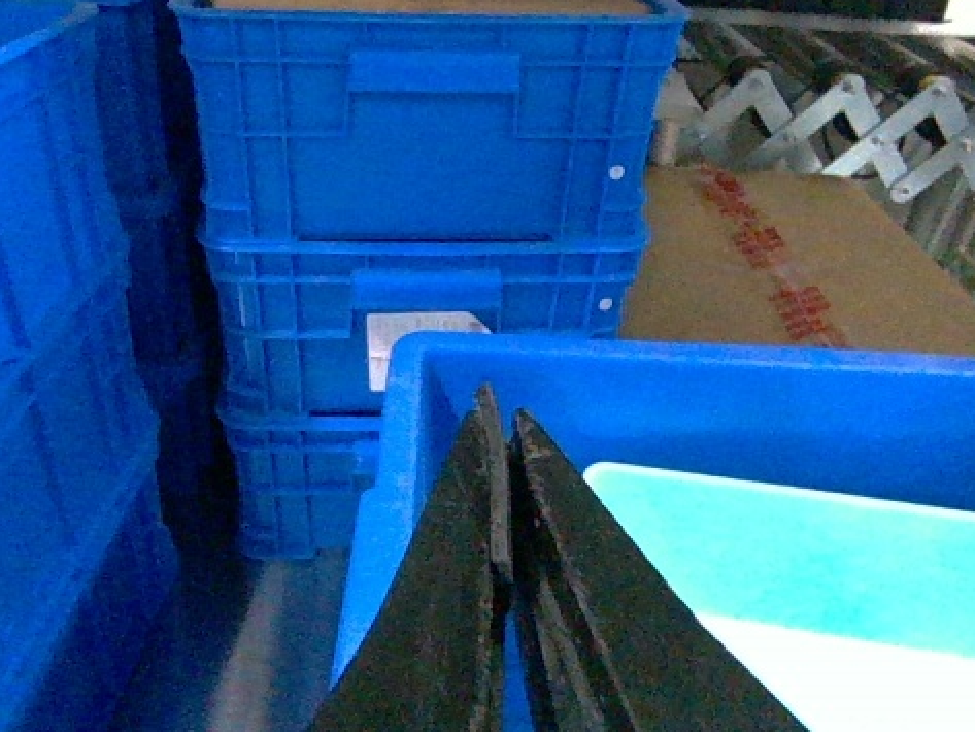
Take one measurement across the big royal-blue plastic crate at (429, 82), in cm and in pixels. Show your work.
True span ~ 29.5 cm
Edges: (194, 81), (658, 84)
Apparent span = sqrt((658 - 194)**2 + (84 - 81)**2) = 464 px
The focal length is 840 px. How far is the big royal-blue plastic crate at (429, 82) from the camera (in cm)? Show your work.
Distance from the camera = focal length * true span / apparent span = 840 * 29.5 / 464 = 53.4 cm
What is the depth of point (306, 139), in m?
0.540
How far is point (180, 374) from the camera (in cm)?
67.7
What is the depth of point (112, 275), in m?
0.544
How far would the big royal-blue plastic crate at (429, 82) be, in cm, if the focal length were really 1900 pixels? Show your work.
Distance from the camera = focal length * true span / apparent span = 1900 * 29.5 / 464 = 120.8 cm
